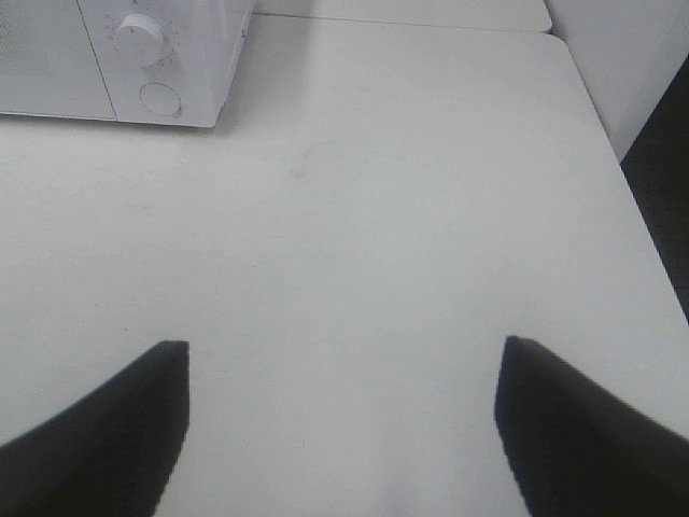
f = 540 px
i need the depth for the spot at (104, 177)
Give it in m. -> Roughly 0.486 meters from the viewpoint.
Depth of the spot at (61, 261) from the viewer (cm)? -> Close to 42.6 centimeters.
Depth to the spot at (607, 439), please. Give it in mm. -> 78 millimeters, roughly.
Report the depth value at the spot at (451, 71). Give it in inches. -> Around 24.4 inches.
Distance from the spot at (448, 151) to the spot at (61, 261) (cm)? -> I get 35.7 centimeters.
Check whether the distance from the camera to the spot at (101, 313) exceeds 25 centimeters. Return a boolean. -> True
